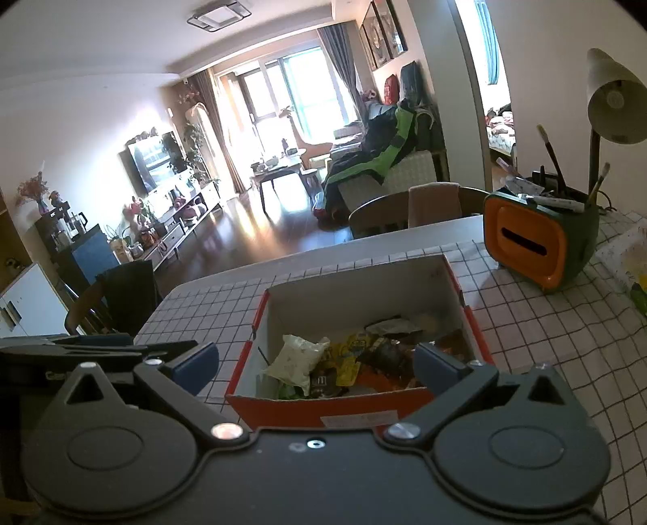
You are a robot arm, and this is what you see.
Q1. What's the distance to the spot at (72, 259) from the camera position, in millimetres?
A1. 1741

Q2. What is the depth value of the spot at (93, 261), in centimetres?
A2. 193.8

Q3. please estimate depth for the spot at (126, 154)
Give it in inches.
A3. 113.1

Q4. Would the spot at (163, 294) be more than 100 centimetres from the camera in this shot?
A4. Yes

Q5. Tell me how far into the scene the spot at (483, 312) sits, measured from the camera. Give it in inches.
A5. 16.4

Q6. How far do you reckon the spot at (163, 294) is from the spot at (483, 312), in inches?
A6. 109.3

